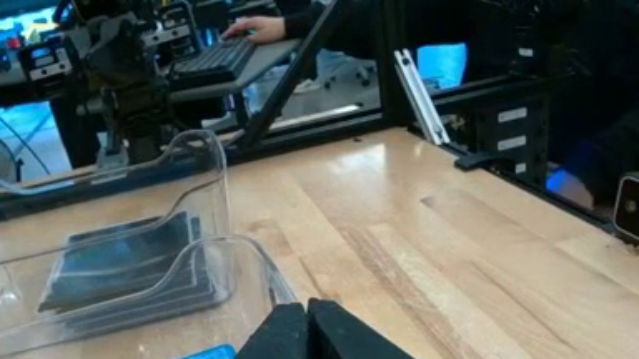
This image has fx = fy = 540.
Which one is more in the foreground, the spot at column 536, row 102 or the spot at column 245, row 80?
It's the spot at column 536, row 102.
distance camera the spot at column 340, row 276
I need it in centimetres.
Somewhere near 43.4 cm.
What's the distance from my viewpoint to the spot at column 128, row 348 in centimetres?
Depth: 37.7 cm.
